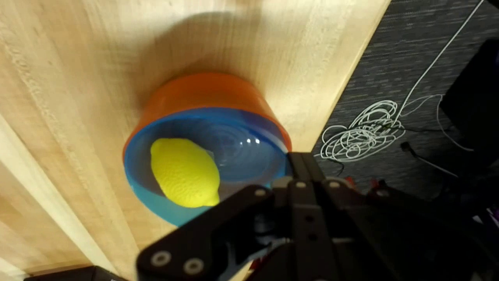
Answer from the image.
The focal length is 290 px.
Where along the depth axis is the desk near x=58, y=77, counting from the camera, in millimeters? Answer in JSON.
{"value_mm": 193}
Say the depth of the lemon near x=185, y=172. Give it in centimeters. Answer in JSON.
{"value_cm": 18.3}
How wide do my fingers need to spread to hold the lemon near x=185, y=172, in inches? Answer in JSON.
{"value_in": 1.7}
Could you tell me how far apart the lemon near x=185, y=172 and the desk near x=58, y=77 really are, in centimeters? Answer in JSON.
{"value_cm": 10.9}
